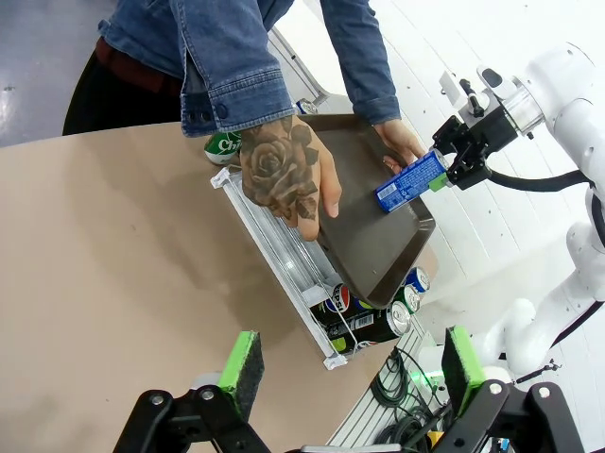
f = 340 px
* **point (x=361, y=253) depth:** 50.6 cm.
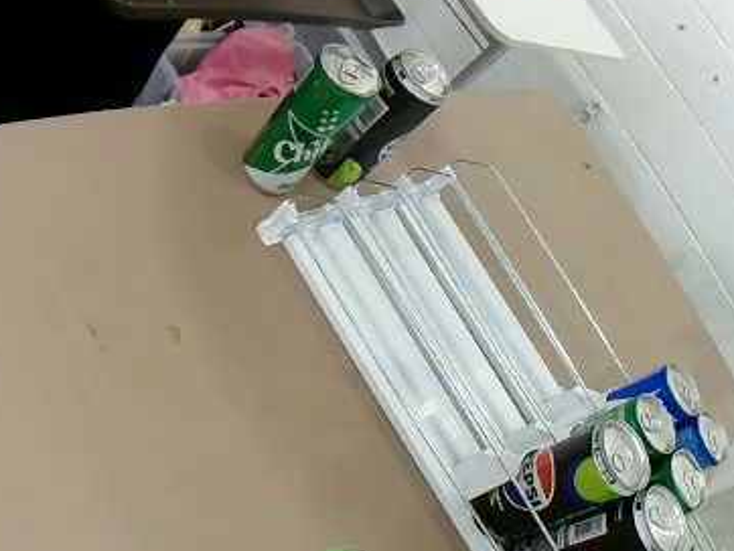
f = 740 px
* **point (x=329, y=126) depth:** 54.2 cm.
